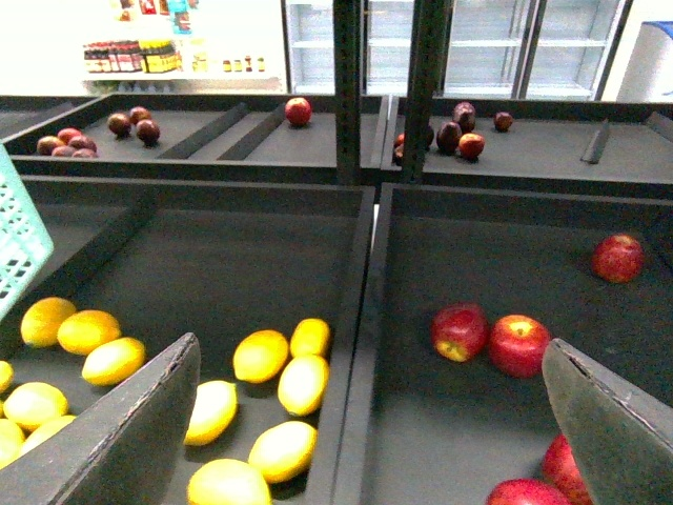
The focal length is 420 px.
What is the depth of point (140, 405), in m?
0.074
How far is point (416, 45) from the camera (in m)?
0.767
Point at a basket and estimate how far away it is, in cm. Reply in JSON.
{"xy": [26, 246], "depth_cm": 59.5}
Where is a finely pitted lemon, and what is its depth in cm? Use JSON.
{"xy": [260, 355], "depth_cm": 55.3}
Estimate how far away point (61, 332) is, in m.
0.579
